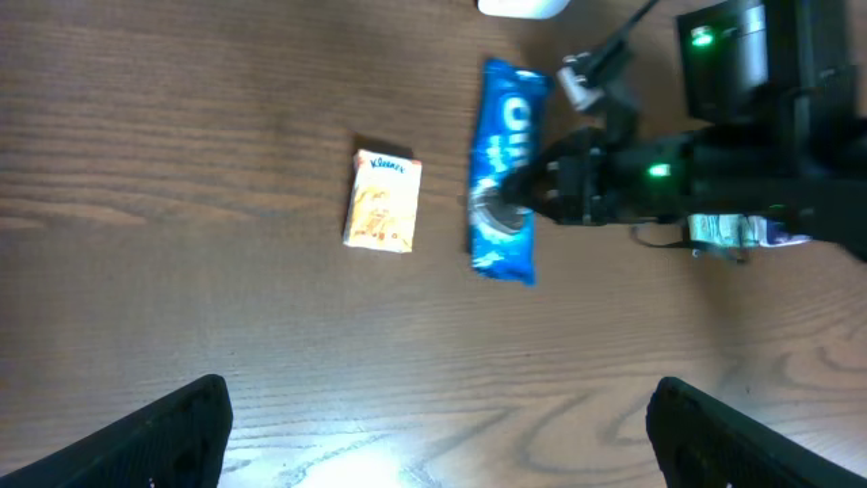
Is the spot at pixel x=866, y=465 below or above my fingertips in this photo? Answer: The spot at pixel x=866, y=465 appears below the fingertips in the photo.
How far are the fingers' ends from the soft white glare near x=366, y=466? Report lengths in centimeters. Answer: Estimated at 29.6 cm.
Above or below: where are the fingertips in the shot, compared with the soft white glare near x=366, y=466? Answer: The fingertips appear above the soft white glare near x=366, y=466 in the shot.
